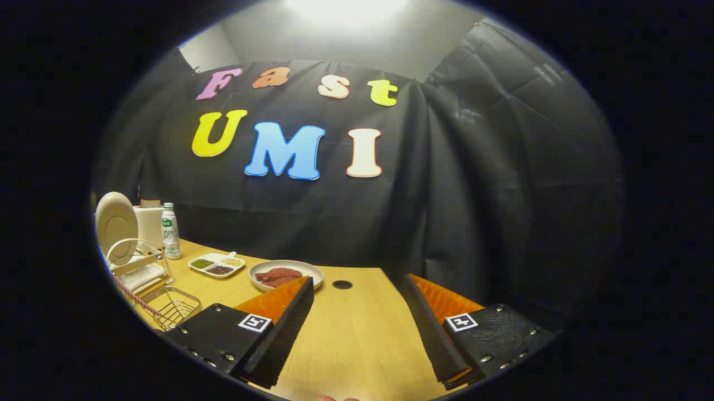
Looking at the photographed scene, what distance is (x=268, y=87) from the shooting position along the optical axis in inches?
27.70

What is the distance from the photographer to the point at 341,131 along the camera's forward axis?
0.808 metres

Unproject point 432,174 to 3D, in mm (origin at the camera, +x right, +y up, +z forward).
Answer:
(332, 178, 796)

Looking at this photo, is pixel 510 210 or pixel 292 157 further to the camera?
pixel 292 157

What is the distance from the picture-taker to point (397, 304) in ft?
1.141

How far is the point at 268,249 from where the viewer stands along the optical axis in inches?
26.55

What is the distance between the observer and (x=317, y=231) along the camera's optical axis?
2.415 ft

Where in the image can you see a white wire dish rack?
(138,263)

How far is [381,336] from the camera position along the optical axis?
0.234m

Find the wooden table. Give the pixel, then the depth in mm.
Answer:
(357, 333), 239 mm

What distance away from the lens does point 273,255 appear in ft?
2.216

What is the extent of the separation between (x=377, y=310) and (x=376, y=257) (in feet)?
1.508

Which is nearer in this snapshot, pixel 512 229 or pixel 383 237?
pixel 512 229

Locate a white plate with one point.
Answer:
[115,224]

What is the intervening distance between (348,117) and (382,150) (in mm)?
267

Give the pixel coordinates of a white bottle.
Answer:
[170,231]

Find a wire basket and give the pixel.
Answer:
[175, 306]

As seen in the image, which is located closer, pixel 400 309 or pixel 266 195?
pixel 400 309

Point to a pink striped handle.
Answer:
[146,306]

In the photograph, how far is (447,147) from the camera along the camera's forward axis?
767mm

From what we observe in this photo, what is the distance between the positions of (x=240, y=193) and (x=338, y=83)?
34.32 inches

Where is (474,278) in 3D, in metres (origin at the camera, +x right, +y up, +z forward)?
(0.440, -0.316, 0.558)

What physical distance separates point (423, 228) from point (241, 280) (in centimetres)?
73.1
